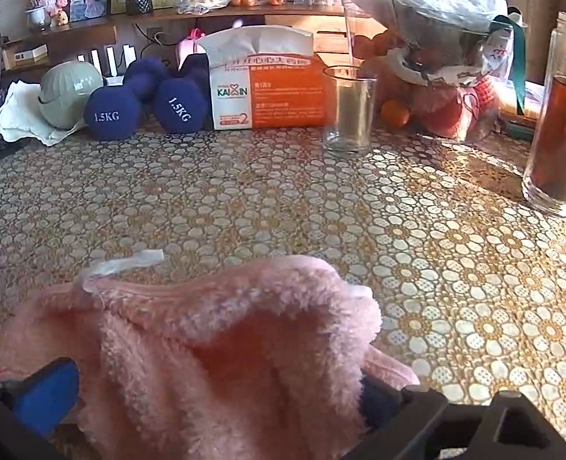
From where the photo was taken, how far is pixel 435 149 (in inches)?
16.67

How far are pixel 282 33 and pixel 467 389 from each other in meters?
0.369

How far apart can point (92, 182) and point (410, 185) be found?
28.1 centimetres

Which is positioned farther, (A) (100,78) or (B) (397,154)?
(A) (100,78)

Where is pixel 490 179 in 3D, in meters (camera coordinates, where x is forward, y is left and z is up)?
(0.377, -0.202, 0.051)

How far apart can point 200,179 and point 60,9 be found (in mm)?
1817

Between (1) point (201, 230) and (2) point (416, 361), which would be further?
(1) point (201, 230)

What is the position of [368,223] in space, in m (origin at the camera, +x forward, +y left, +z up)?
(0.310, -0.063, 0.005)

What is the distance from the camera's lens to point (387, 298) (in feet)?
0.814

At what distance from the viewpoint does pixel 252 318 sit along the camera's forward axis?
12.8 centimetres

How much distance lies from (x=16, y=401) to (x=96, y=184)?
0.310 m

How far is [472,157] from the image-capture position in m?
0.412

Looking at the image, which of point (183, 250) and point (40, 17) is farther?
point (40, 17)

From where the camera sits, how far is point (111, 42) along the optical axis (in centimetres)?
160.2

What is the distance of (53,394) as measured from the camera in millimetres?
95

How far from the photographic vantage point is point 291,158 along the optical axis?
0.394 m

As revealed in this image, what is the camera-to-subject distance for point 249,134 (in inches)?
17.31

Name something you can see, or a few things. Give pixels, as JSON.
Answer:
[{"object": "pink fluffy cloth", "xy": [215, 367]}]
